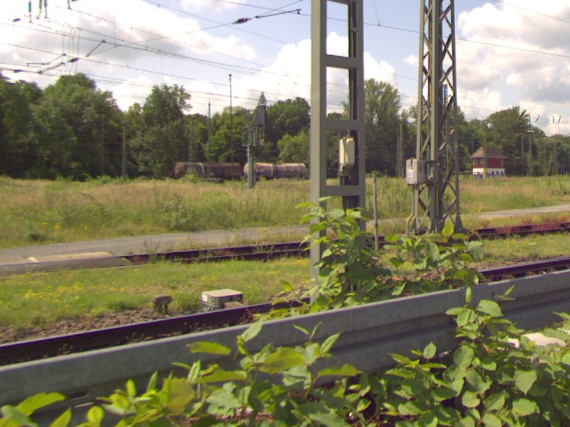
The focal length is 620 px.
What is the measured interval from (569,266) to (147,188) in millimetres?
15539

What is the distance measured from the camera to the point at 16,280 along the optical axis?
33.3ft

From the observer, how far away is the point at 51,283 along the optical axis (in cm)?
993

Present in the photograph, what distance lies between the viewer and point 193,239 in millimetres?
15912

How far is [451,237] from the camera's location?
12.4 metres

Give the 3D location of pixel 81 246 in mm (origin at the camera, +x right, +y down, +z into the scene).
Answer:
(-4629, 708, 15735)

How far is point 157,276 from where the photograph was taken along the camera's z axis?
35.0 ft

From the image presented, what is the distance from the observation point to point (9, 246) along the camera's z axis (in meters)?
16.1

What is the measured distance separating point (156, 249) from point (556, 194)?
106 ft

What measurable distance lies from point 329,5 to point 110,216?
59.8 feet

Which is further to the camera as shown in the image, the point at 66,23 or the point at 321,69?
the point at 66,23

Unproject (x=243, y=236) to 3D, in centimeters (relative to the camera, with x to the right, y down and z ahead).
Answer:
(-102, 57, 1680)

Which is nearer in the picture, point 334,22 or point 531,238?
point 334,22

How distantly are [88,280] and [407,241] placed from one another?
6099mm

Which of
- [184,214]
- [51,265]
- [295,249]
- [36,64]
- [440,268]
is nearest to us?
[440,268]

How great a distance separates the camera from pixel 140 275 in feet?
34.9

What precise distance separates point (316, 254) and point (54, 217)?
941 centimetres

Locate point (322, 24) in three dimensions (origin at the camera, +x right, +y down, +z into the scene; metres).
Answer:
(0.23, -1.11, 3.75)

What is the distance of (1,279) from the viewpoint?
10.7 m

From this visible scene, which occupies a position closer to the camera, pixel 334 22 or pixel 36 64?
pixel 334 22

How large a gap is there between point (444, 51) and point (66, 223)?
11883 mm

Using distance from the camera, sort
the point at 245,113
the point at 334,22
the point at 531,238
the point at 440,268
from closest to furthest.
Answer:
the point at 334,22 → the point at 440,268 → the point at 531,238 → the point at 245,113

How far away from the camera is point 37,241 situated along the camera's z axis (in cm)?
1687
